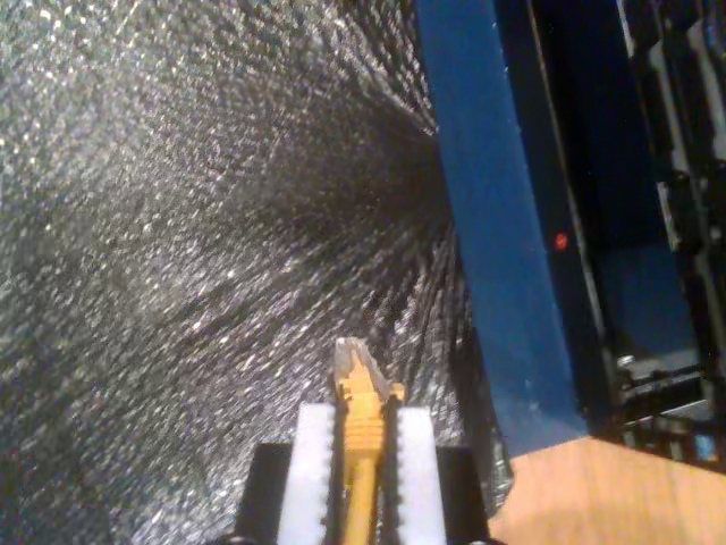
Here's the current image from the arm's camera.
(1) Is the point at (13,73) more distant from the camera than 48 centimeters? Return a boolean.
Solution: false
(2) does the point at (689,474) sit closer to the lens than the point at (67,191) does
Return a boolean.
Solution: false
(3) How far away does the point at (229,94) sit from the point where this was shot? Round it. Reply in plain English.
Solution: Depth: 41 centimeters.
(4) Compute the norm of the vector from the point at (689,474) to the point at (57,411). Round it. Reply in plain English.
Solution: About 44 centimeters apart.
